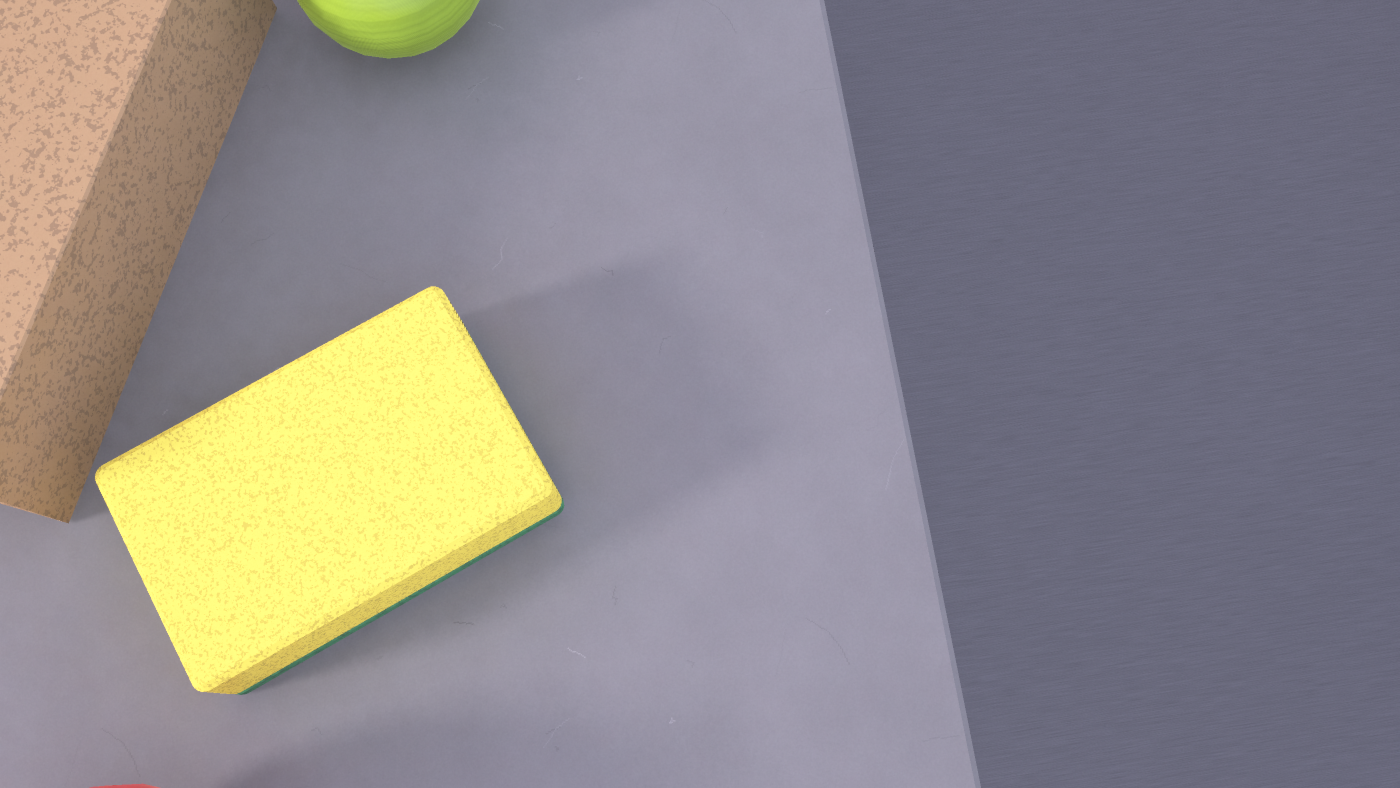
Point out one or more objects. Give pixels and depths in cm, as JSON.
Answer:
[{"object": "sponge", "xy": [326, 495], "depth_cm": 37.4}]

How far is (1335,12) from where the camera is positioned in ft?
3.87

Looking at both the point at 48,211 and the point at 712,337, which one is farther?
the point at 712,337

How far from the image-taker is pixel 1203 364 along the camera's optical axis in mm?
1101

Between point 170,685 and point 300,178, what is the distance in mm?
166

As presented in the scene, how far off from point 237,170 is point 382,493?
0.14 m

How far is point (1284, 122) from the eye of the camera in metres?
1.16

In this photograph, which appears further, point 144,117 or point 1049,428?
point 1049,428

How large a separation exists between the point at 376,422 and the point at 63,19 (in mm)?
149

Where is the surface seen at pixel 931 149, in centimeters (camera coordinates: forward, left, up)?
(115.3, -20.3, 21.5)

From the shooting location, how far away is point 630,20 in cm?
44.8

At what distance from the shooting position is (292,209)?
0.43 metres

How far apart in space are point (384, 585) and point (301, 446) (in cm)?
4.8

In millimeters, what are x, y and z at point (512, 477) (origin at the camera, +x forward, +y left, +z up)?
(375, 54, -24)

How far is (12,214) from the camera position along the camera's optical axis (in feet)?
1.21

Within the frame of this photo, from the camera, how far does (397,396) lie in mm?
381

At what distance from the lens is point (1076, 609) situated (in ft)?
3.45
